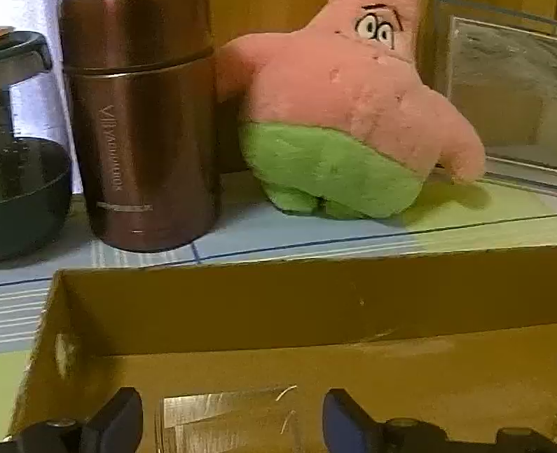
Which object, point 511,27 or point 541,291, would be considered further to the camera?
point 511,27

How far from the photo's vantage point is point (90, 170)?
360mm

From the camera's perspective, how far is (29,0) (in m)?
1.048

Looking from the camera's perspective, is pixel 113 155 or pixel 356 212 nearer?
pixel 113 155

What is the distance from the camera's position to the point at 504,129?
48.6 centimetres

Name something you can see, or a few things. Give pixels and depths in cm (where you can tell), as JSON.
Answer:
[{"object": "clear glass", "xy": [232, 451]}, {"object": "brown steel flask", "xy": [141, 114], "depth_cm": 33.7}, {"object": "pink star-shaped plush toy", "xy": [347, 100], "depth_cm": 36.0}]

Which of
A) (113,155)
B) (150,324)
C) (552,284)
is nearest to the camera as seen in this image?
(150,324)

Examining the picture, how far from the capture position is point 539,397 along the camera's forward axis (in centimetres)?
26.7

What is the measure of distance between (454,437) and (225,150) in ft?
0.944

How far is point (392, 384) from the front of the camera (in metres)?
0.275

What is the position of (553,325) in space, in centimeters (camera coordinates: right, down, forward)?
(19.1, 6.3, 32.0)

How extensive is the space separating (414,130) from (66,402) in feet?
0.973

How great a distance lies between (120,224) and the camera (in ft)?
1.221

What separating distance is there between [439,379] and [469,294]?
5.3 centimetres

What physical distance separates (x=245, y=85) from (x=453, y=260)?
0.216 m

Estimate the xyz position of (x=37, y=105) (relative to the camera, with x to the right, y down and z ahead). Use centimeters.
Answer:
(-17.2, -9.1, 34.4)

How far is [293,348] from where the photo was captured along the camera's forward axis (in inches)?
11.60

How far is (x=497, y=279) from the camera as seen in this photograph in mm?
292
